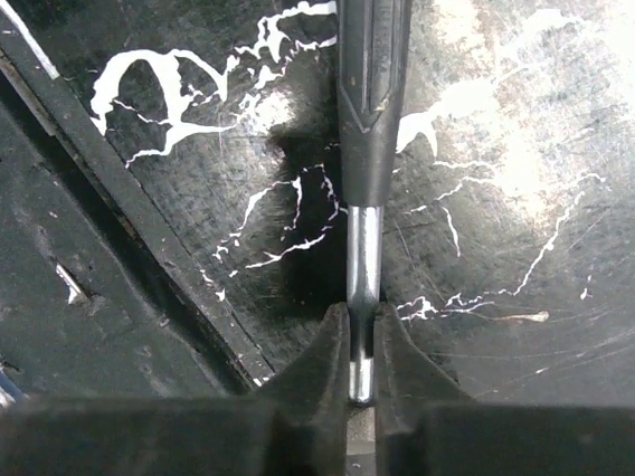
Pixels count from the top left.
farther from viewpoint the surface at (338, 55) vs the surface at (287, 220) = the surface at (287, 220)
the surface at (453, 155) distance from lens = 0.131 m
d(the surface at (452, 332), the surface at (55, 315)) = 0.127 m
